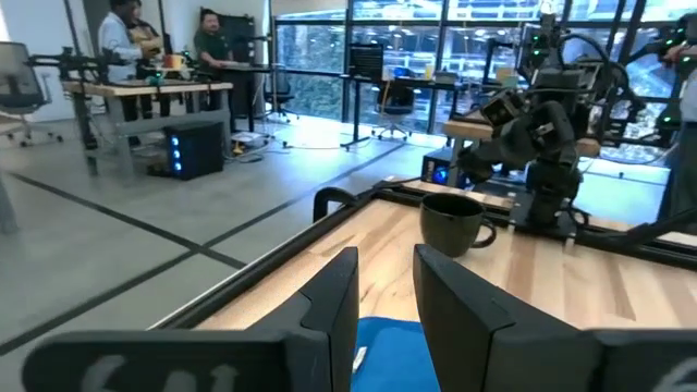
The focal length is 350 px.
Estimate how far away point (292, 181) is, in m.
3.621
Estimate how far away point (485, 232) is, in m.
0.723
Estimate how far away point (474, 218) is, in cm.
58.6
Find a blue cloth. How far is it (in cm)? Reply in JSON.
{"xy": [395, 369], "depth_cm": 37.2}
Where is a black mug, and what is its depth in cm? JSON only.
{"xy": [453, 219], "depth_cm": 58.3}
